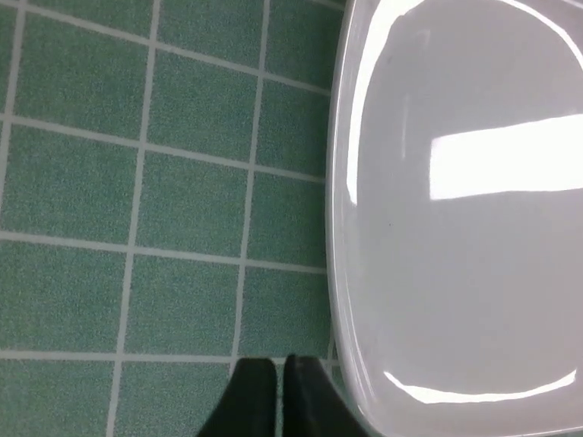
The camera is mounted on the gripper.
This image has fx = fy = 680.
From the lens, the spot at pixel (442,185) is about 333 mm away.
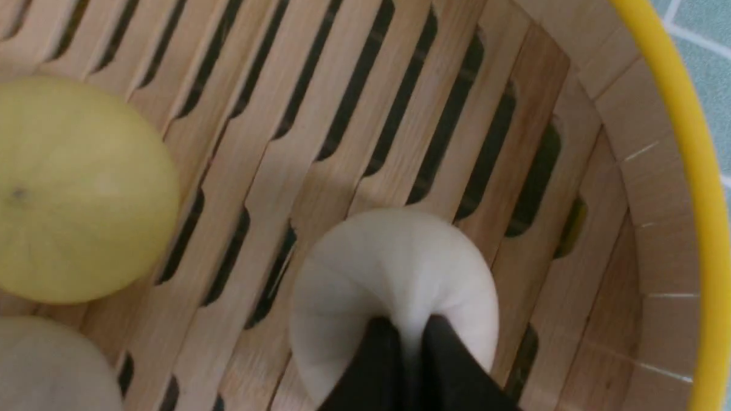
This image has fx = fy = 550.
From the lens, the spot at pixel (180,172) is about 167 mm away.
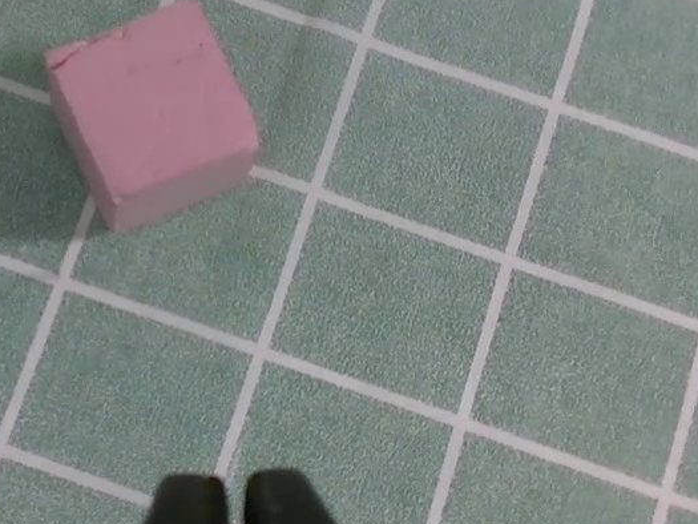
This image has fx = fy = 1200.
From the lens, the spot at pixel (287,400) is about 283 mm away.
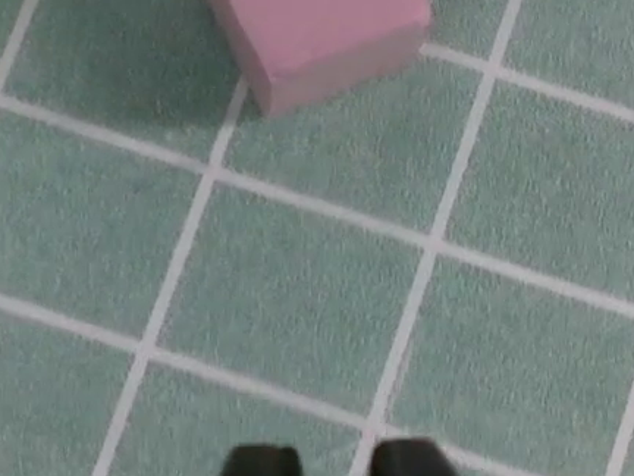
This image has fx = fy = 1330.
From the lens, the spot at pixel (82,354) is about 276 mm away.
